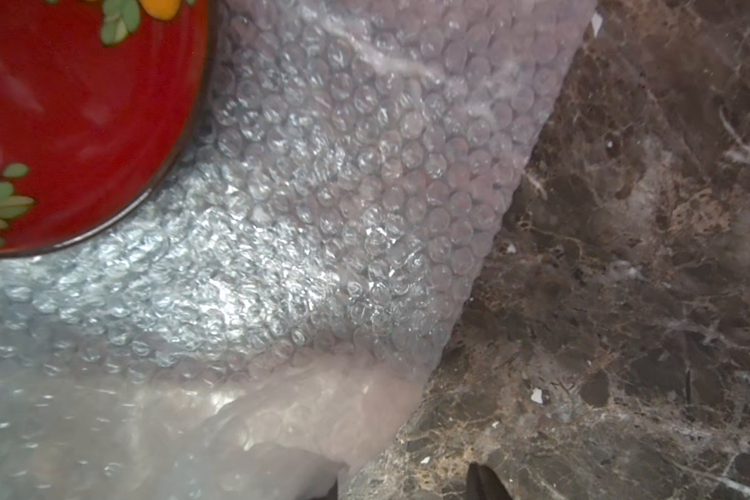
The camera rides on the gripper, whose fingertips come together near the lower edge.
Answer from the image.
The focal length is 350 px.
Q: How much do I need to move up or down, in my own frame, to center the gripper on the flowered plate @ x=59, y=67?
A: up by 3.9 inches
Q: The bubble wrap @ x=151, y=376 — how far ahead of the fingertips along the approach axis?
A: 2.1 inches
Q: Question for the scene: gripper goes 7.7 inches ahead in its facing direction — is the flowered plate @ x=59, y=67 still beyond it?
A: nope
